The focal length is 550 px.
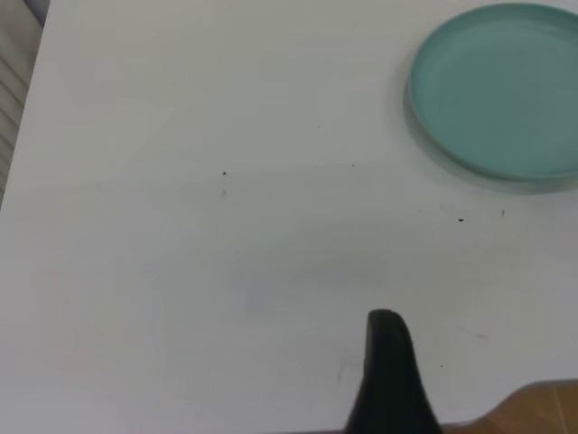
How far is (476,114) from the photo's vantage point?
51.0 cm

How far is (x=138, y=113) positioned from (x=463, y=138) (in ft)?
1.032

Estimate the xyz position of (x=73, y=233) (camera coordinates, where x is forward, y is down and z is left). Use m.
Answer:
(0.502, 0.009, 0.199)

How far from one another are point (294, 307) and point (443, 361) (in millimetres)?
121

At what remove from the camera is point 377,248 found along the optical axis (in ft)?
1.521

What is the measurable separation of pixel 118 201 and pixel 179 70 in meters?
0.158

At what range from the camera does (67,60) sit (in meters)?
0.598

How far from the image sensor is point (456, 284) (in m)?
0.442

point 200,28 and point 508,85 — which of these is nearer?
point 508,85

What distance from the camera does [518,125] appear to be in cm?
49.9

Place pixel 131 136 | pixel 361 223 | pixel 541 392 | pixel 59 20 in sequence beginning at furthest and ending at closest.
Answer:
pixel 59 20
pixel 131 136
pixel 361 223
pixel 541 392

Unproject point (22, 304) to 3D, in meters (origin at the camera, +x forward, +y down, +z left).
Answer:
(0.476, 0.069, 0.233)

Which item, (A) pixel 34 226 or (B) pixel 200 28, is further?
(B) pixel 200 28

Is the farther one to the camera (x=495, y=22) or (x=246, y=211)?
(x=495, y=22)

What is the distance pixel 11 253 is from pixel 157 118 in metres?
0.183

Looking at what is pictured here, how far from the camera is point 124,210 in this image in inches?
19.95

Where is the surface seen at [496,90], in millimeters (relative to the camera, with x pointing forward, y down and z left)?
(519, -124, -187)

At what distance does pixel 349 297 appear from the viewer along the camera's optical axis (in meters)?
0.447

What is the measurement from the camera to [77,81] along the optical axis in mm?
583

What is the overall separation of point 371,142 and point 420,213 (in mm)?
85

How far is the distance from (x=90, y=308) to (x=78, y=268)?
0.041 meters

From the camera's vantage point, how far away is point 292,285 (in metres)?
0.457

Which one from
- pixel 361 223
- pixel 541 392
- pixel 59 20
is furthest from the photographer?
pixel 59 20
